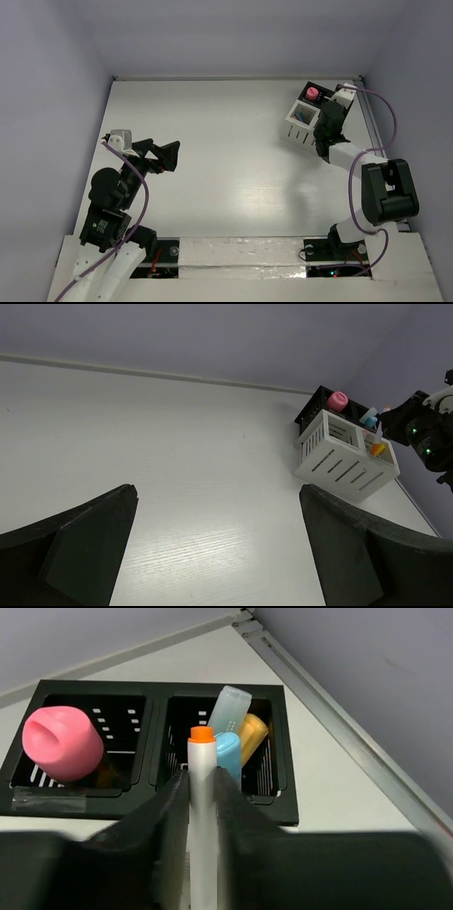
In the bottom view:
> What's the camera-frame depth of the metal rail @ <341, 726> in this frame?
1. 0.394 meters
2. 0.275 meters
1.
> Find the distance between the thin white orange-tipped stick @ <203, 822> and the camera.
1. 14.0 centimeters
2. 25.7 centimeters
1.
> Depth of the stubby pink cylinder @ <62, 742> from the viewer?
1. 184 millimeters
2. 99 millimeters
1.
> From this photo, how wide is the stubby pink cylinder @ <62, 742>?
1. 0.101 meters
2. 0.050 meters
2.
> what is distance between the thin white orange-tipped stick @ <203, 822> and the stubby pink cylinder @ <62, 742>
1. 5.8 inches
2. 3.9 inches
2.
